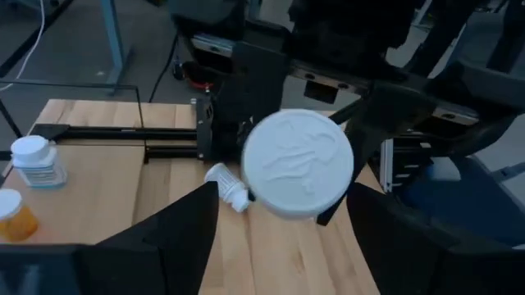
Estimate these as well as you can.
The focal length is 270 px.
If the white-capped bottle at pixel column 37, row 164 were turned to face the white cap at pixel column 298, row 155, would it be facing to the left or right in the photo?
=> right
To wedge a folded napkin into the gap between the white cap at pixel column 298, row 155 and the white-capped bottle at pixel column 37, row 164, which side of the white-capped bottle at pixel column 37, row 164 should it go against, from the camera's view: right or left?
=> right
